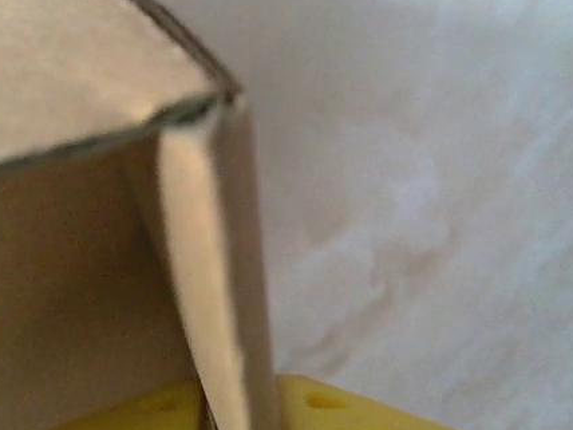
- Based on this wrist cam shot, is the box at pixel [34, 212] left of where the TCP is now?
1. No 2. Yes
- 2.
